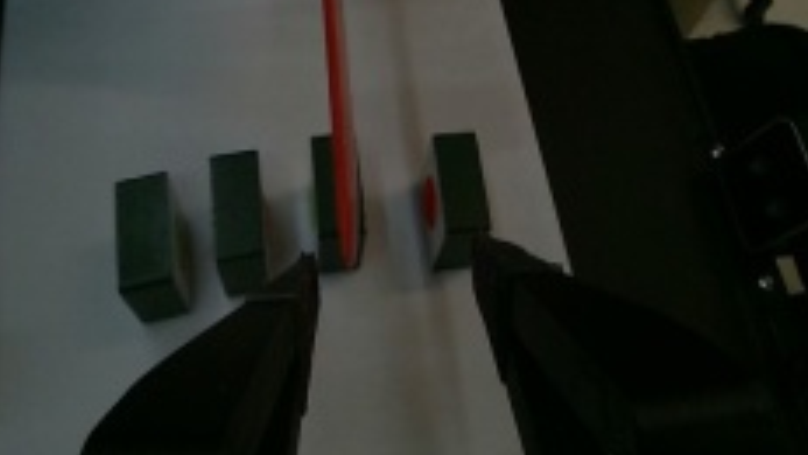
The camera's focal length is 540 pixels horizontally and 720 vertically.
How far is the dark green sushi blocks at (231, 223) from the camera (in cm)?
20.4
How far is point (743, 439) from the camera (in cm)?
7.3
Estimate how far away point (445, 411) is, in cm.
21.6
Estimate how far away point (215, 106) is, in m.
0.260
